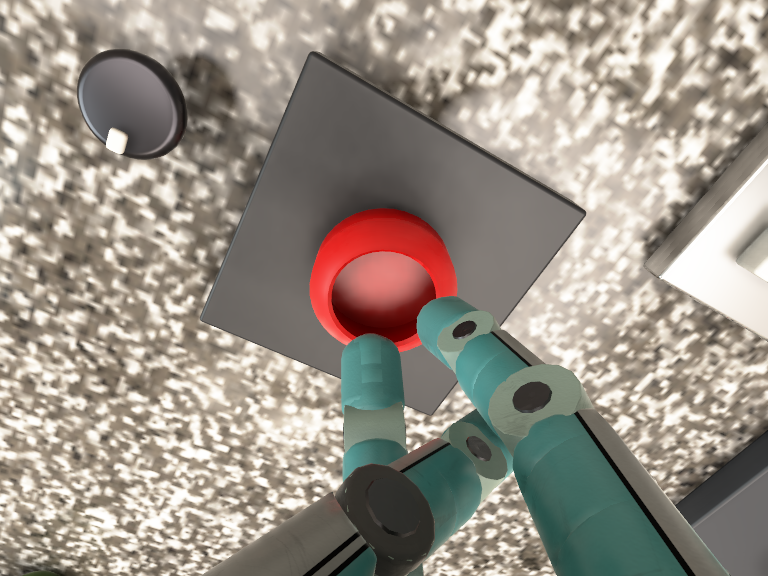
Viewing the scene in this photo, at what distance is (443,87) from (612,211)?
3.85 inches

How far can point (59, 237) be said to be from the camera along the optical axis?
21.3 cm

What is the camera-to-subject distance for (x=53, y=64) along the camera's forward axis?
18.0 cm

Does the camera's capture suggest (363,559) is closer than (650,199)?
Yes

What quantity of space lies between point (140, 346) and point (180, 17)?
0.16 metres

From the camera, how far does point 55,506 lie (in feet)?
0.98

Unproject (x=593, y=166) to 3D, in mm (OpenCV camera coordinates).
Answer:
(93, -54, 201)

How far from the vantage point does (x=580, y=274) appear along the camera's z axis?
0.23 m

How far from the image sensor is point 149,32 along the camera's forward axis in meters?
0.17

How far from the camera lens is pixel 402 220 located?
0.17 m

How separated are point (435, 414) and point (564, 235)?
0.13 m

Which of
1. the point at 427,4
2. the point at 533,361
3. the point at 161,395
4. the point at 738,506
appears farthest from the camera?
the point at 738,506

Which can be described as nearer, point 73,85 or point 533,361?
point 533,361

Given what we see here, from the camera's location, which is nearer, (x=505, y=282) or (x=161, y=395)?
(x=505, y=282)

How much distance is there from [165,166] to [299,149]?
0.216 ft

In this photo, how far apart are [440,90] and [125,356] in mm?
210

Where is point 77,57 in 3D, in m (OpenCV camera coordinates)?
(-0.121, -0.091, 0.179)

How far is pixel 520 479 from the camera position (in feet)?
0.24

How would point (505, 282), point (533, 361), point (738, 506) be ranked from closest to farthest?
point (533, 361), point (505, 282), point (738, 506)

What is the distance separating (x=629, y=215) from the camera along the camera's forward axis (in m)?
0.21

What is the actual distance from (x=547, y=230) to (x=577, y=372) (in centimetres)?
10.0

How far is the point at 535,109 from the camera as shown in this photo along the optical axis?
0.19 meters

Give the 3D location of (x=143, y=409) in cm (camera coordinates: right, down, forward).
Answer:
(-13.9, 7.0, 26.1)
